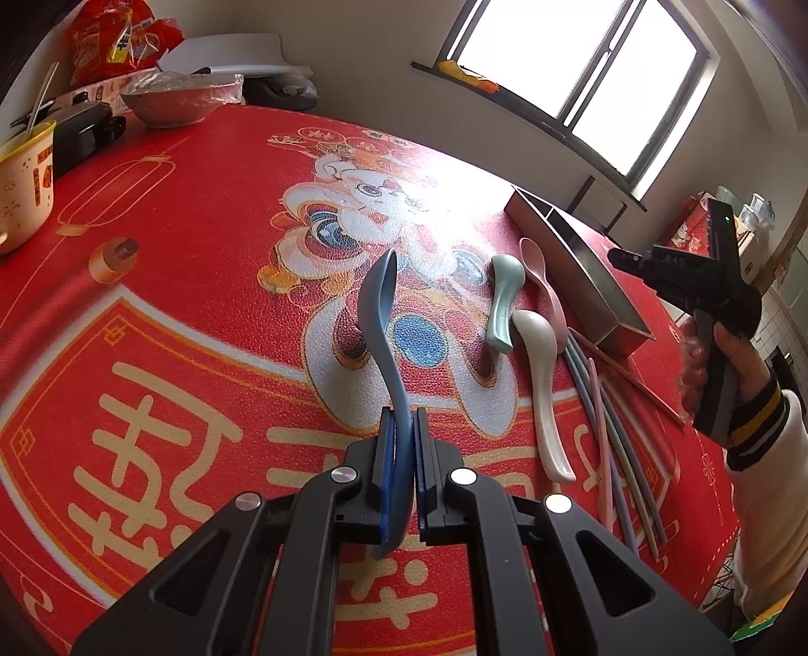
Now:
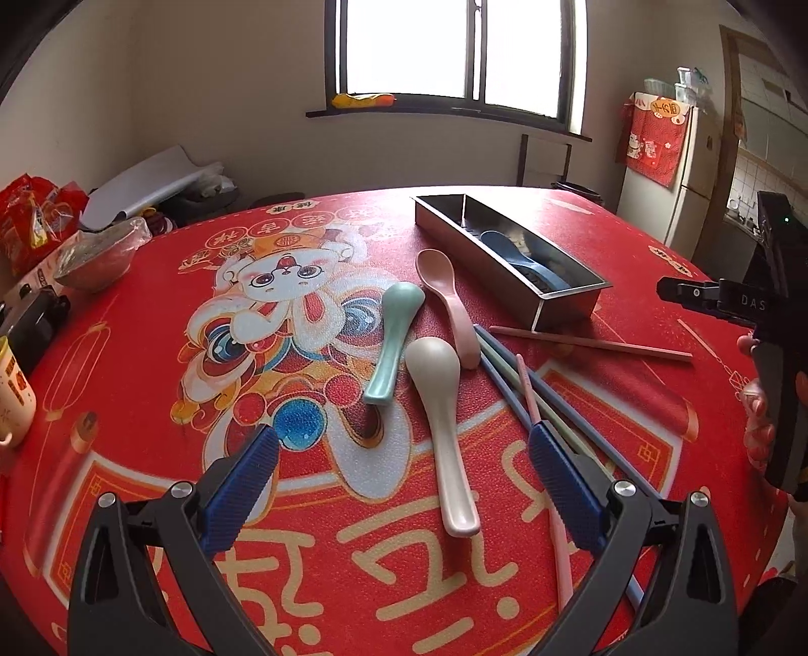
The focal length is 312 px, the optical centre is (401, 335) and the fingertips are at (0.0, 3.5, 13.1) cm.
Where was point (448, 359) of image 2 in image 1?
[552, 338]
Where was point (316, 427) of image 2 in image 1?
[438, 350]
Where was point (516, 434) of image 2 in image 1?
[583, 419]
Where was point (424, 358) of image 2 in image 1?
[536, 328]
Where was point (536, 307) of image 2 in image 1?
[609, 327]
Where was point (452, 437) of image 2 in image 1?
[550, 403]
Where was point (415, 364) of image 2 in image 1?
[527, 330]
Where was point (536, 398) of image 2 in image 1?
[600, 397]
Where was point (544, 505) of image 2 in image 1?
[596, 482]
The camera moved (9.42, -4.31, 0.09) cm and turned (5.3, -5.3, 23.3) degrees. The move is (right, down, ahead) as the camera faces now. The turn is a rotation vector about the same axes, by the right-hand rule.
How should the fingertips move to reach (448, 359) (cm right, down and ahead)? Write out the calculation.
Match in image 1: (552, 338)
Lens distortion: too large to triangulate
Estimated depth ≈ 20.1 cm
Right of the camera = (x - centre x) × depth / focal length = (448 - 401) × 20.1 / 312 = 3.0 cm
Down from the camera = (y - centre y) × depth / focal length = (359 - 335) × 20.1 / 312 = 1.5 cm
From the fingertips = (right, down, depth) - fingertips = (3.0, 1.5, 20.1) - (0.0, 3.5, 13.1) = (3.0, -2.0, 7.0) cm
If I closed now, would that point be between the fingertips? no
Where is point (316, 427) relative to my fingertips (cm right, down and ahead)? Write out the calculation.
Match in image 1: (438, 350)
Lens distortion: small
Corrected for the turn = (438, 350) rotated by (-5.3, 5.3, -23.3) degrees = (476, 357)
Disparity in x = 476 - 316 = 160 px
Pixels from centre = 476 - 401 = 75 px
Depth = (focal length × move right - pixels from centre × move ahead) / disparity = (312 × 9.42 - 75 × 0.09) / 160 = (2939.04 - 6.75) / 160 = 2932.29 / 160 = 18.3 cm
Right of the camera ≈ -5.3 cm
Down from the camera ≈ 5.7 cm
From the fingertips = (right, down, depth) - fingertips = (-5.3, 5.7, 18.3) - (0.0, 3.5, 13.1) = (-5.3, 2.2, 5.2) cm
If I closed now, would that point be between the fingertips? no
